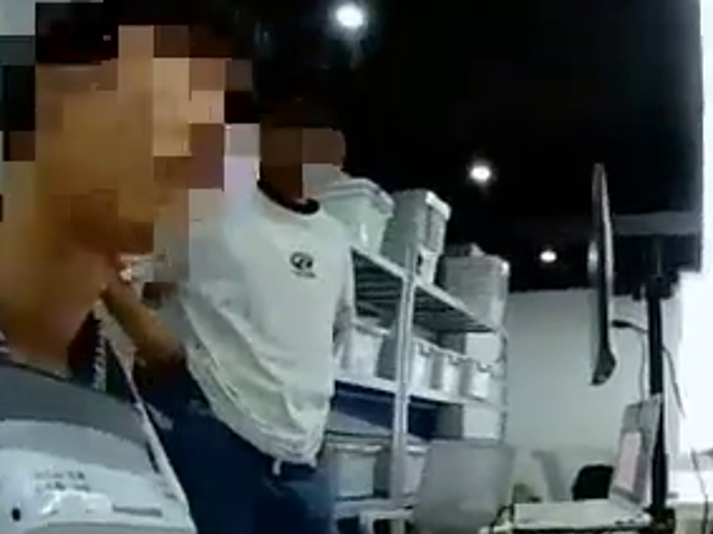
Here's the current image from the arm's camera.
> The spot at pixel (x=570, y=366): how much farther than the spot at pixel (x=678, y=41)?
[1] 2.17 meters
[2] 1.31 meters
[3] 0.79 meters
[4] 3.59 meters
[1] 2.17 meters
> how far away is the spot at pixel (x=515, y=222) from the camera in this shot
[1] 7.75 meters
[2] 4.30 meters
[2] 4.30 meters
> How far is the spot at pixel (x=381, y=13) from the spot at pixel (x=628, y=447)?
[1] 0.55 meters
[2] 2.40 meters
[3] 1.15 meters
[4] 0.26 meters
[2] 2.40 meters
